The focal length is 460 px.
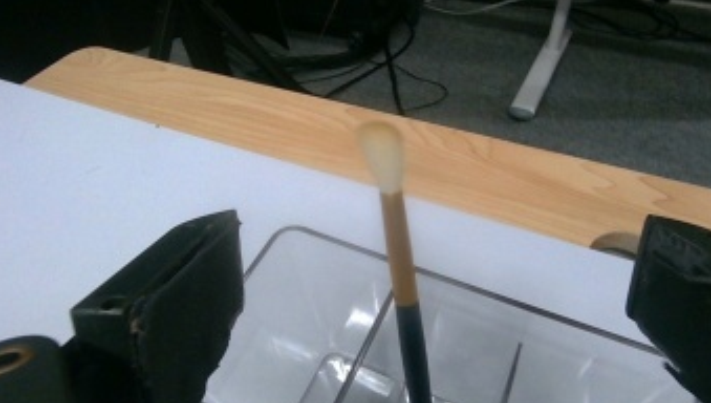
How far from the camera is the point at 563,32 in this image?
4.823 ft

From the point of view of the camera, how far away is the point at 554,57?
4.524 ft

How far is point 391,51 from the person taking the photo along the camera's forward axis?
1.575 meters

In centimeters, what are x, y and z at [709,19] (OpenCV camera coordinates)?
(124.1, -63.7, 151.2)

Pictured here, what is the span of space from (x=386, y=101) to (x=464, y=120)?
0.250 metres

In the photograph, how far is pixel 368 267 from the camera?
15.1 centimetres

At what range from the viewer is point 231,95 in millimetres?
419

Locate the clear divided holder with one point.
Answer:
(292,278)

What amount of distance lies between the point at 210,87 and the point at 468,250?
0.293 m

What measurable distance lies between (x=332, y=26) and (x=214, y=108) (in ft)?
4.186

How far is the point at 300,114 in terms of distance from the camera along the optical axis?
393 millimetres

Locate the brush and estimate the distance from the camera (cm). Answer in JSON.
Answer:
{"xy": [403, 278], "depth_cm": 13.4}

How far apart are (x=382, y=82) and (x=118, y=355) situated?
1.473m

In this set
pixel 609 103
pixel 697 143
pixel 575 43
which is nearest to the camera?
pixel 697 143

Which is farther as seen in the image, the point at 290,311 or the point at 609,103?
the point at 609,103

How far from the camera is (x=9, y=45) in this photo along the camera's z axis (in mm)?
1073

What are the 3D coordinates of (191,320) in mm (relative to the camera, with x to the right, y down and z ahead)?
(-23, 17, 66)

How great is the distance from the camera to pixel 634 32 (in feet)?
4.936

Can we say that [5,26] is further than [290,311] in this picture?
Yes
